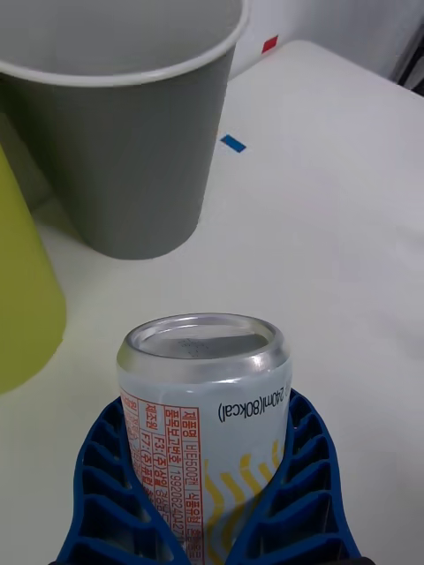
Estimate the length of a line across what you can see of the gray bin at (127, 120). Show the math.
Actual size ≈ 16.2 cm
Opposite edges: (17, 129), (216, 129)
Size in the image = 216 − 17 = 199 px
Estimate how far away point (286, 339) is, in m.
0.369
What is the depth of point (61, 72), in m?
0.326
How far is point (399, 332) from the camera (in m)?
0.372
